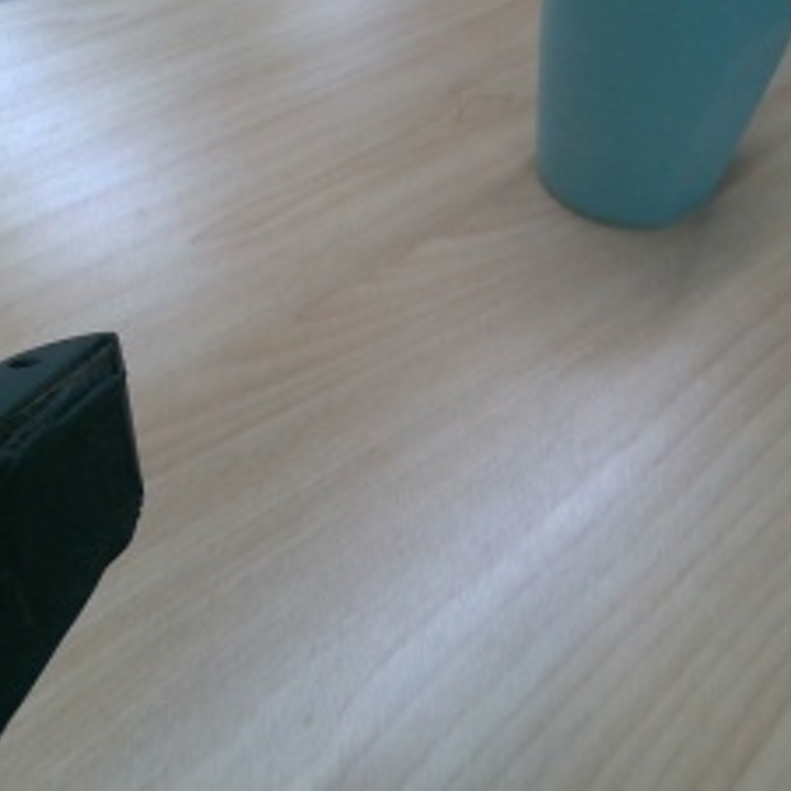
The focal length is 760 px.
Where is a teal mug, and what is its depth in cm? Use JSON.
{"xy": [666, 29], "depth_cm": 22.2}
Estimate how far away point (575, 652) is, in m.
0.190
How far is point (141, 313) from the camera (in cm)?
25.2
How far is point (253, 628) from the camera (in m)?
0.190
